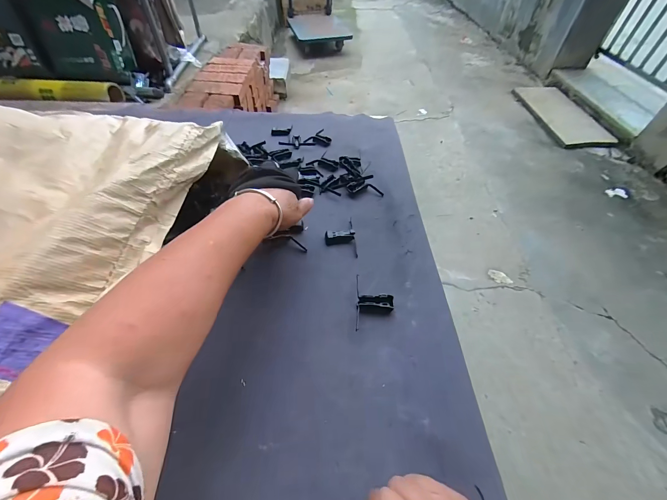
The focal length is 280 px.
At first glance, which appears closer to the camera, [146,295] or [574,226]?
[146,295]

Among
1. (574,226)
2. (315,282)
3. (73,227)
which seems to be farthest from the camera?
(574,226)

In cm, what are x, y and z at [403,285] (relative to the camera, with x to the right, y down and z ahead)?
(9.8, 5.0, 40.2)

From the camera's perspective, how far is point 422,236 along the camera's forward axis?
47.5cm

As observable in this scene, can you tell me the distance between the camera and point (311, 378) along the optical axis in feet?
1.071

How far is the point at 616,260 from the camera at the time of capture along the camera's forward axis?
1.090 m

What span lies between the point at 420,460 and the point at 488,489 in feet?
0.204

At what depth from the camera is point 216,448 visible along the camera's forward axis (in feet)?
0.885

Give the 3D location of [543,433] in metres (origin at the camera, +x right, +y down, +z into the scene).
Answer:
(0.516, 0.450, 0.699)

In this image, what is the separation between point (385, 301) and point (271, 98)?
171.5 centimetres

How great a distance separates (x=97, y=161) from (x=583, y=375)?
47.96 inches

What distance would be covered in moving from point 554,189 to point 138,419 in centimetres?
163.0

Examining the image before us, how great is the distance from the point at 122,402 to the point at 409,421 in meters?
0.253

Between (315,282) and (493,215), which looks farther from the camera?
(493,215)

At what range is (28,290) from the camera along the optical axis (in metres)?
0.250

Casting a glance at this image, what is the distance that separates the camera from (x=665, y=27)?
1.598 m

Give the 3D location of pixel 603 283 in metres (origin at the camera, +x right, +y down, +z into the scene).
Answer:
(1.019, 0.125, 1.074)

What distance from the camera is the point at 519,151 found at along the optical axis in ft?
4.951

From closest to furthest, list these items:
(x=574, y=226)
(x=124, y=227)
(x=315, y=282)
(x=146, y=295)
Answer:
(x=146, y=295)
(x=124, y=227)
(x=315, y=282)
(x=574, y=226)

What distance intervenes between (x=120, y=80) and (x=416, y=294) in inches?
49.95

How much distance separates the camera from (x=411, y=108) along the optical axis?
71.20 inches

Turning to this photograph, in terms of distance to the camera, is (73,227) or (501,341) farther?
(501,341)

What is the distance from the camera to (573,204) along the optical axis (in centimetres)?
124.4
